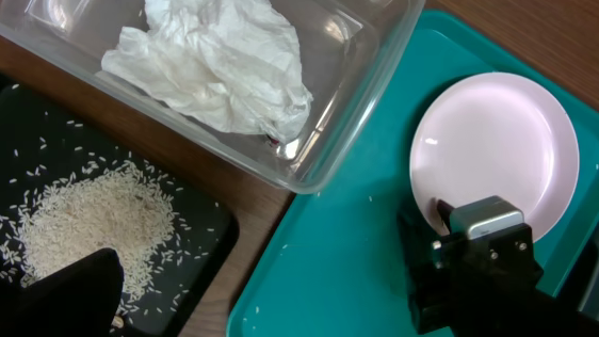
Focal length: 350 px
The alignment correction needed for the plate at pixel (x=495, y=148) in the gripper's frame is 224 mm to the right and 94 mm down.
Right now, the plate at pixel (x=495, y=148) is 359 mm from the gripper tips.
